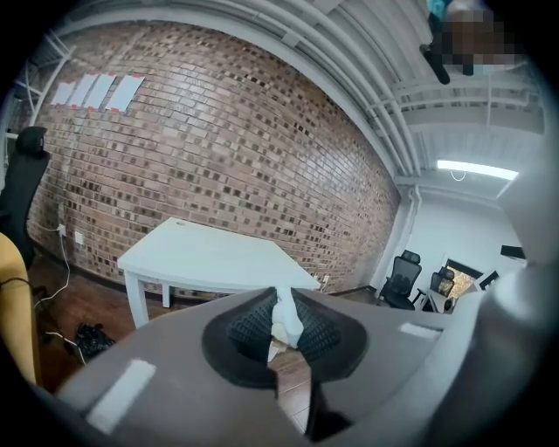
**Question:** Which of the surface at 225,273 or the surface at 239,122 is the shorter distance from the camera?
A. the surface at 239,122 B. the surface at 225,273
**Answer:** B

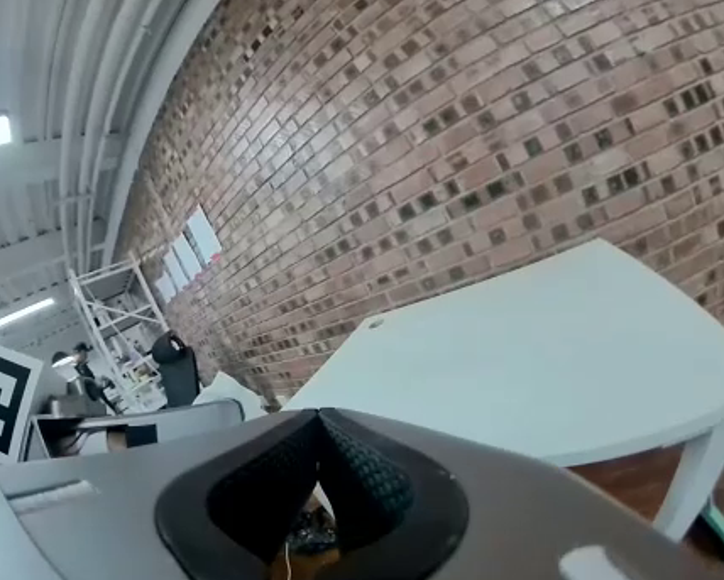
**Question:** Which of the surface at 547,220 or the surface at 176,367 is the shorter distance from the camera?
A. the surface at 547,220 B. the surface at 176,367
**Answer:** A

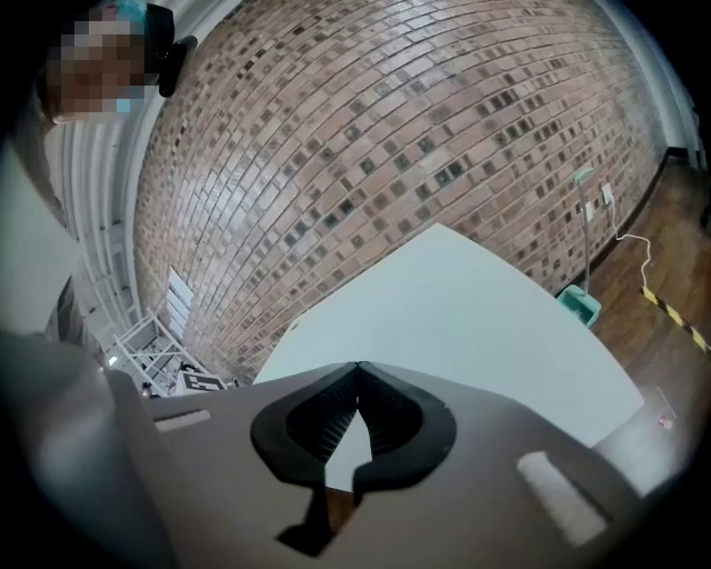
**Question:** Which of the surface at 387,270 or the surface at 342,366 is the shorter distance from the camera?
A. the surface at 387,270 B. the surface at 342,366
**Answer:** B

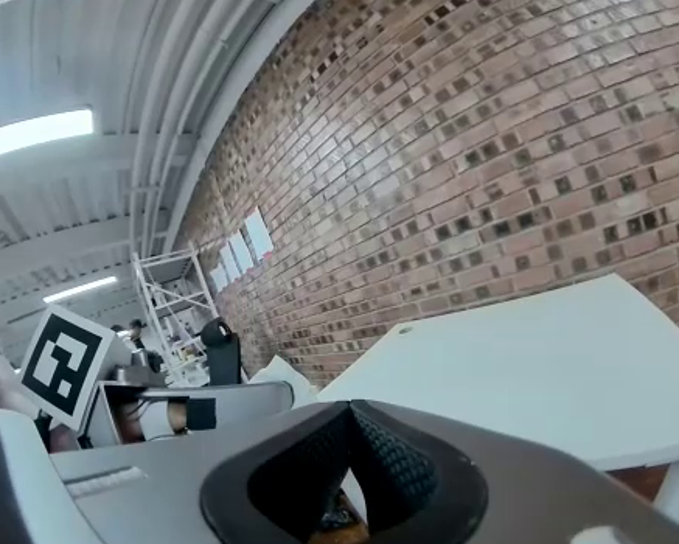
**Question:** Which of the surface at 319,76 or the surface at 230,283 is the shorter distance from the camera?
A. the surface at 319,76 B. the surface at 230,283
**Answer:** A

